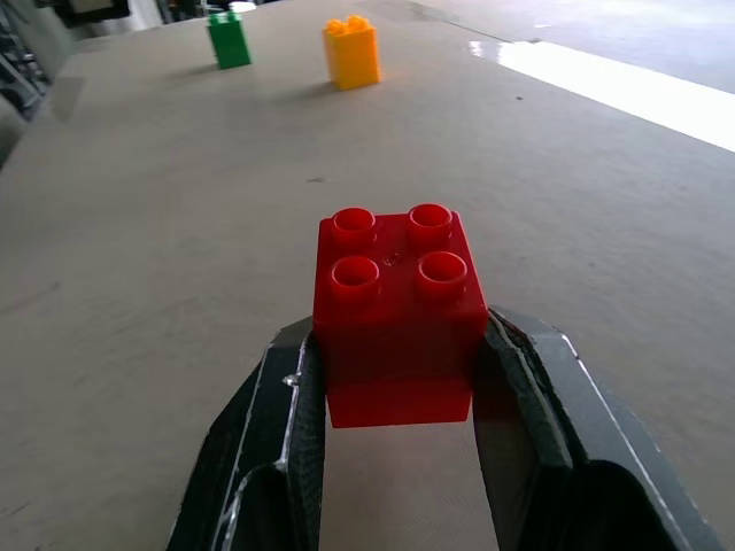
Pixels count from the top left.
### What's the camera depth reading for point 683,100?
(1) 40.2 centimeters
(2) 23.4 centimeters
2

### What's the distance from my viewpoint to point 586,175?
(1) 11.8 centimeters
(2) 19.3 centimeters
(3) 31.6 centimeters
2

### Judging by depth only, is point 18,444 nearer to the viewer than point 261,423?
(1) No
(2) Yes
1

### camera to point 323,389 distance pls
(1) 8.6 centimeters
(2) 17.4 centimeters
(3) 12.2 centimeters
(4) 6.0 centimeters
1

### Of point 598,187 and point 323,109, which sits deeper in the scene?
(1) point 323,109
(2) point 598,187
1

### If I drew a straight line from point 323,389 to point 261,423, how long would it be?
(1) 2.4 centimeters
(2) 4.7 centimeters
1

